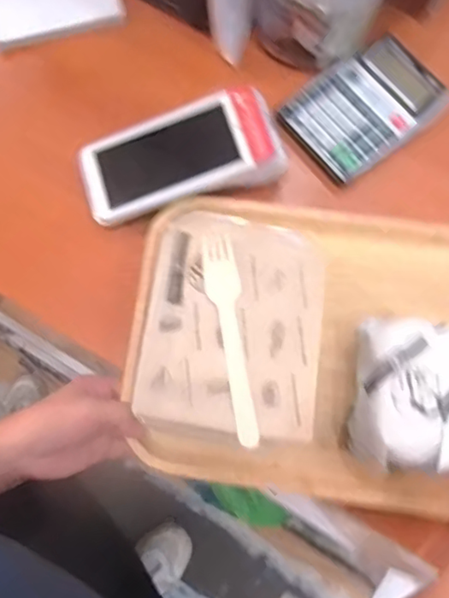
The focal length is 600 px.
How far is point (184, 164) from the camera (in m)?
0.499
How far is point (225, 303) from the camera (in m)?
0.423
